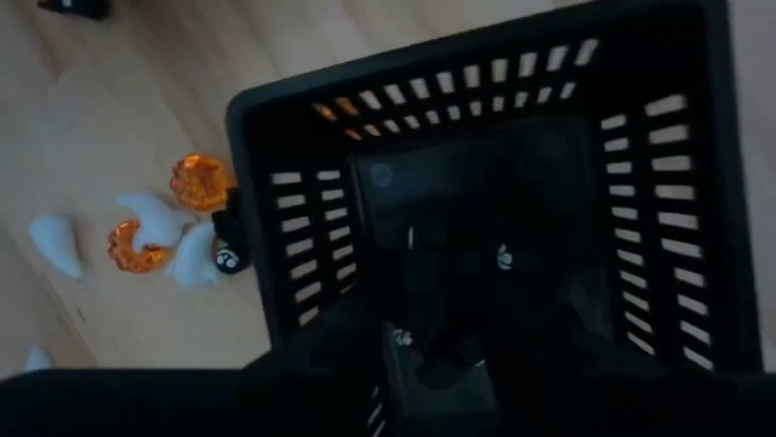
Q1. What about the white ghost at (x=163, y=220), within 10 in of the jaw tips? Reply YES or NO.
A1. YES

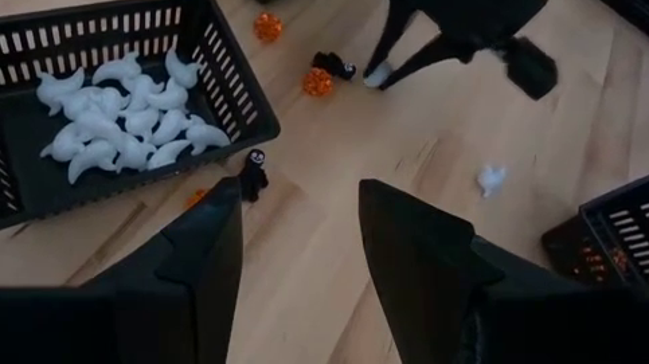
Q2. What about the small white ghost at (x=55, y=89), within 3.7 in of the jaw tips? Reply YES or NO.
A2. NO

